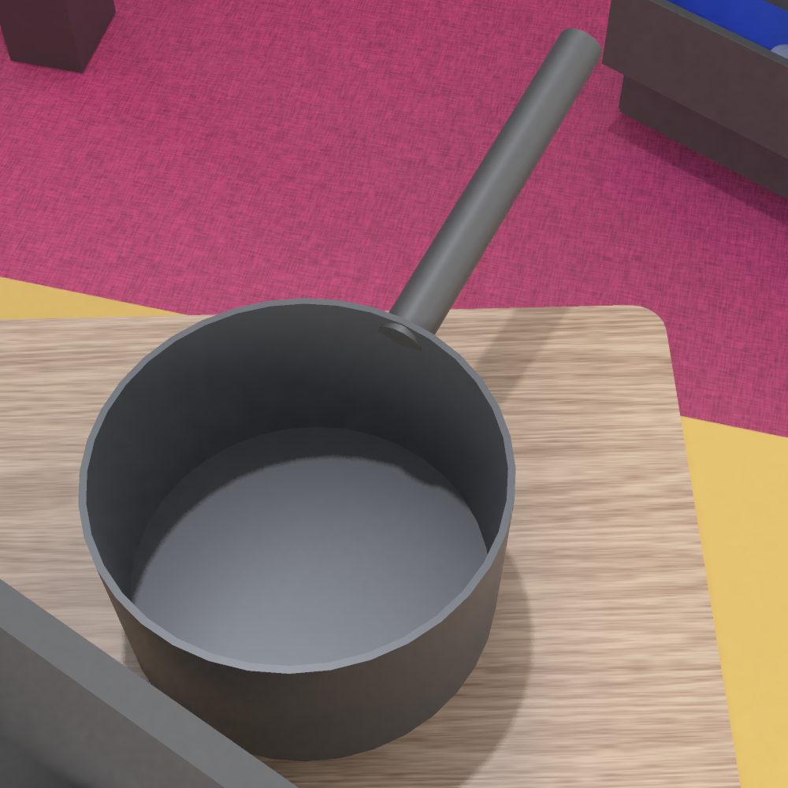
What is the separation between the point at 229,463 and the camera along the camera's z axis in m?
0.669

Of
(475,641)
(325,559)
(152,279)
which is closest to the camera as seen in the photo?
(475,641)

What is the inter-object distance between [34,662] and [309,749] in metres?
0.165

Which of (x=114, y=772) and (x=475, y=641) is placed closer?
(x=114, y=772)

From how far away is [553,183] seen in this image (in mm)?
1901

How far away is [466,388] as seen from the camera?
595 millimetres

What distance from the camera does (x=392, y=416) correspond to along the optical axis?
0.658m

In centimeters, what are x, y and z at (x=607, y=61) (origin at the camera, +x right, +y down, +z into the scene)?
(26.8, -41.8, 181.2)

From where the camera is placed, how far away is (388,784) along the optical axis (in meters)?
0.587

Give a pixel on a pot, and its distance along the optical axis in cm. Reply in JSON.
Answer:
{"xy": [321, 490], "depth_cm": 66.1}

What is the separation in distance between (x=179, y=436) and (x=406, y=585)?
0.121m

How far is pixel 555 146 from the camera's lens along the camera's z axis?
1940 millimetres

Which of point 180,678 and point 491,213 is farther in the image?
point 491,213

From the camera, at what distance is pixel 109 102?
199.3cm

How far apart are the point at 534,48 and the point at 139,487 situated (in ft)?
5.074

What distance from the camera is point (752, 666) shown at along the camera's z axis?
2.024 ft

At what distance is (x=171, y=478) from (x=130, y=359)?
0.268 ft

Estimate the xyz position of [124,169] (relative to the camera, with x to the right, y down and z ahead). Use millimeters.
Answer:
(-359, -299, 1921)
